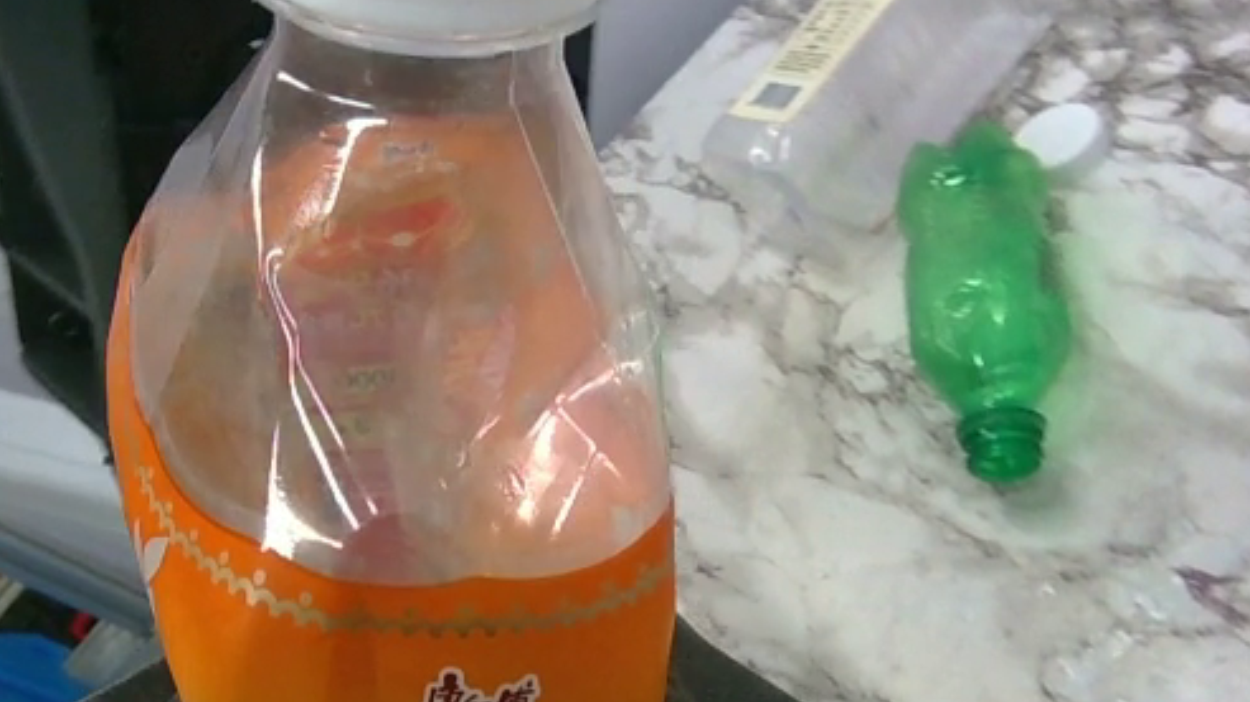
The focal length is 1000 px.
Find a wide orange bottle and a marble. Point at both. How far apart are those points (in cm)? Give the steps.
Wide orange bottle: at (389, 439), depth ≈ 8.7 cm
Marble: at (1111, 604), depth ≈ 34.8 cm
Difference across the image ≈ 23.2 cm
Depth difference = 34.8 − 8.7 = 26.1 cm
Straight-line distance = √(difference across the image² + depth difference²) = √(23.2² + 26.1²) = 34.9 cm
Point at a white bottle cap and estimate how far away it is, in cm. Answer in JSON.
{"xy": [1066, 135], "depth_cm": 44.8}
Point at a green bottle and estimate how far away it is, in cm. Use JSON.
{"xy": [987, 312], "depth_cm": 38.1}
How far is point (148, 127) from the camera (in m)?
0.190
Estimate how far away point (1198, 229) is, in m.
0.396
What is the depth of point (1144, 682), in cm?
32.9
